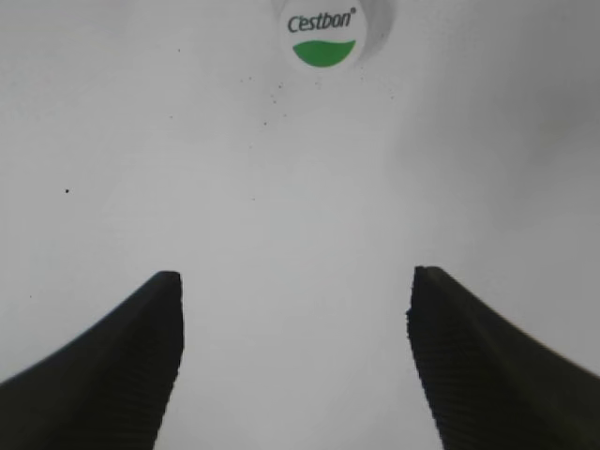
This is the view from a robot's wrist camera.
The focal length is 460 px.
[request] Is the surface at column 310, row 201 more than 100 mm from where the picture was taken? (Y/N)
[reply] Y
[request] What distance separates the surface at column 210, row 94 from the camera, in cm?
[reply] 17.7 cm
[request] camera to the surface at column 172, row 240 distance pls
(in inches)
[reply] 8.2 in
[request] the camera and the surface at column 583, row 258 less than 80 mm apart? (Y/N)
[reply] N
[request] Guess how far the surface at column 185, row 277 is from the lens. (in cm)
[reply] 21.6 cm
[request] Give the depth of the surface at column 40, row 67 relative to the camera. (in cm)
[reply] 17.9 cm
